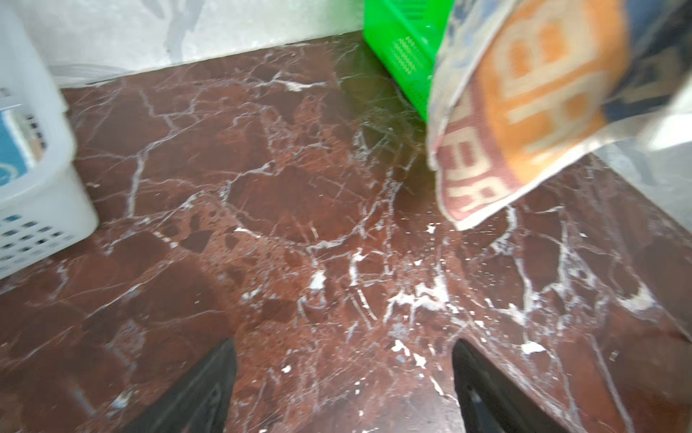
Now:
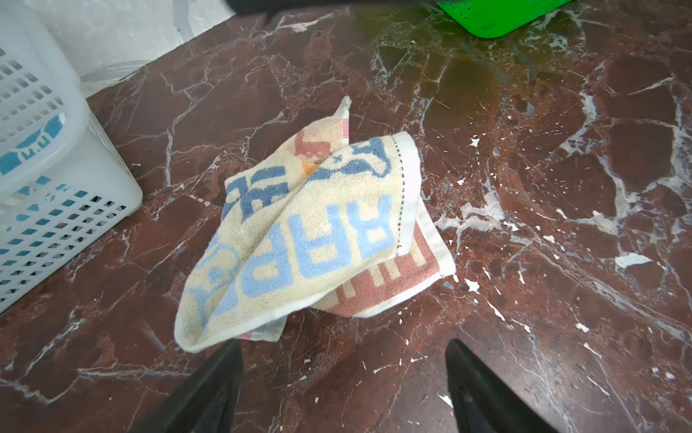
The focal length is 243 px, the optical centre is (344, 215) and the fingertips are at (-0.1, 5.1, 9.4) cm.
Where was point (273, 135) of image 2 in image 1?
[255, 185]
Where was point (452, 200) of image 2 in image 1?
[410, 278]
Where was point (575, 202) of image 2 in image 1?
[498, 294]
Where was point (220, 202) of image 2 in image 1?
[189, 245]
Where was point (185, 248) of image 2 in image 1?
[140, 292]
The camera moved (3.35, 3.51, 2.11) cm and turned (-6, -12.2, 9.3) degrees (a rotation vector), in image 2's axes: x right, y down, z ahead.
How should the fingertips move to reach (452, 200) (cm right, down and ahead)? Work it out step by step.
Same point in image 1: (410, 278)
Lens distortion: small, but non-square pixels can throw off triangulation
Depth by eye: about 23.6 cm
Right of the camera = (x - centre x) * depth / focal length = (452 - 344) * 23.6 / 243 = 10.5 cm
Down from the camera = (y - centre y) * depth / focal length = (200 - 215) * 23.6 / 243 = -1.5 cm
Offset = (right, down, depth) - fingertips = (10.5, -1.5, 23.6) - (-0.1, 5.1, 9.4) = (10.6, -6.6, 14.2) cm
Would closing now pinch that exact spot? no
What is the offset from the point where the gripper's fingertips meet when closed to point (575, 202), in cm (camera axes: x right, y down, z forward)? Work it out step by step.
Same point in image 1: (498, 294)
Lens distortion: small, but non-square pixels can throw off triangulation
Depth by eye: about 22.5 cm
Right of the camera = (x - centre x) * depth / focal length = (575 - 344) * 22.5 / 243 = 21.4 cm
Down from the camera = (y - centre y) * depth / focal length = (202 - 215) * 22.5 / 243 = -1.2 cm
Offset = (right, down, depth) - fingertips = (21.4, -1.2, 22.5) - (-0.1, 5.1, 9.4) = (21.5, -6.3, 13.1) cm
Would closing now pinch that exact spot? no
